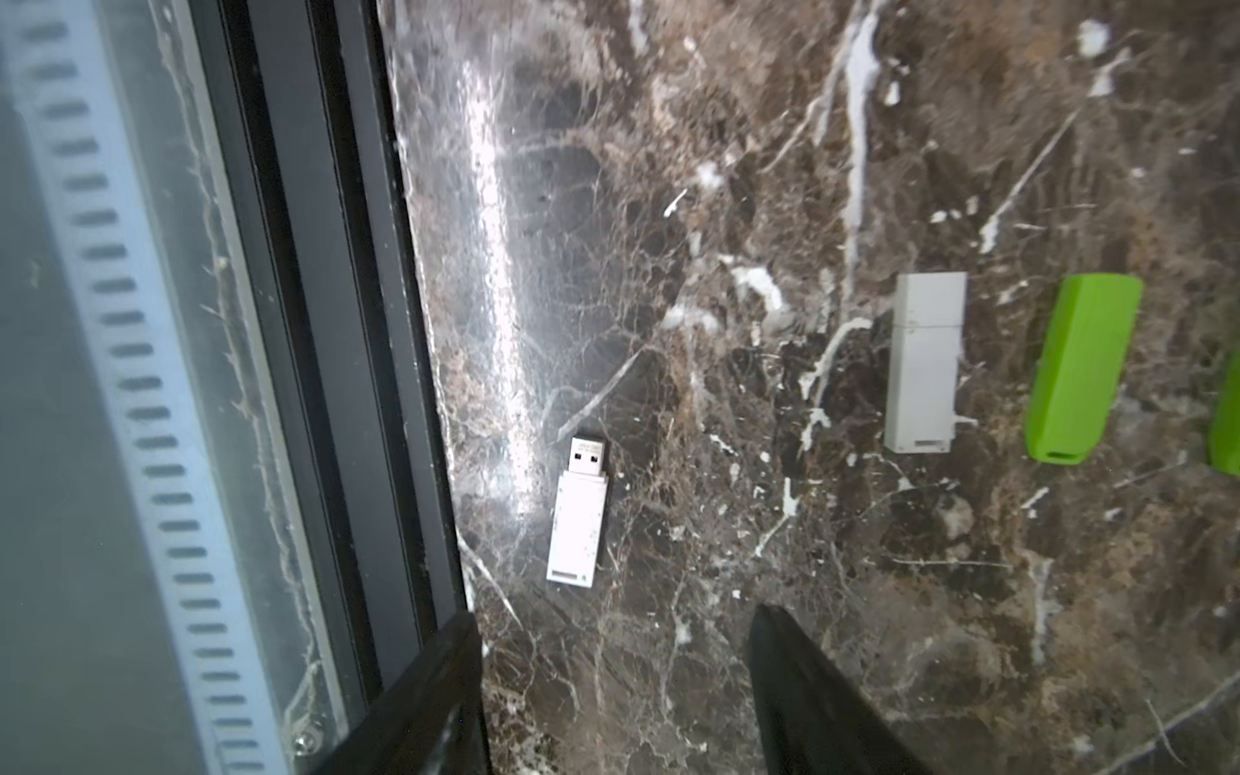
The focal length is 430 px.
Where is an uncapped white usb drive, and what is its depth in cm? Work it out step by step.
Position in the image: (578, 513)
Edges: (569, 584), (591, 433)
Span in pixels = √((591 − 569)² + (584 − 433)²) = 153 px
True span ≈ 5.6 cm
Depth = focal length × true span / span in pixels = 430 × 5.6 / 153 = 15.7 cm
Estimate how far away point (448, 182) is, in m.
0.149
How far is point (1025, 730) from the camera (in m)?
0.174
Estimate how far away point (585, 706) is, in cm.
18.4
